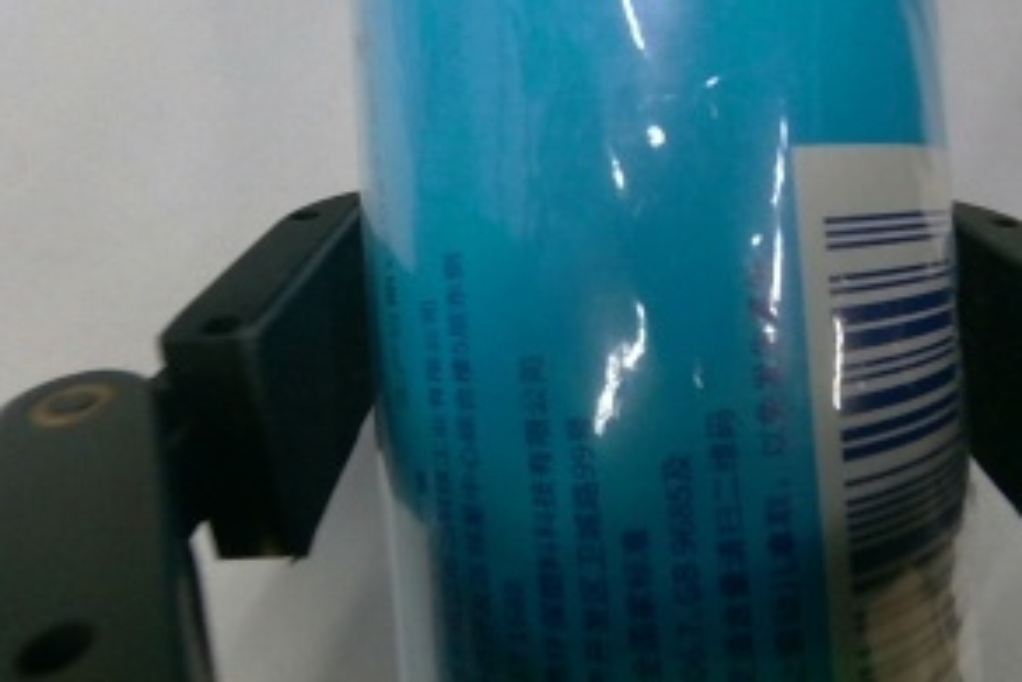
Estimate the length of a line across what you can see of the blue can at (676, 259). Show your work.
Real size ≈ 5.4 cm
Endpoints: (372, 272), (949, 248)
Apparent size = √((949 − 372)² + (272 − 248)²) = 577 px
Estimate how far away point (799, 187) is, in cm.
6.2
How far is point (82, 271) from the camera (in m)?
0.112
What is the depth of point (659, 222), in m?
0.061
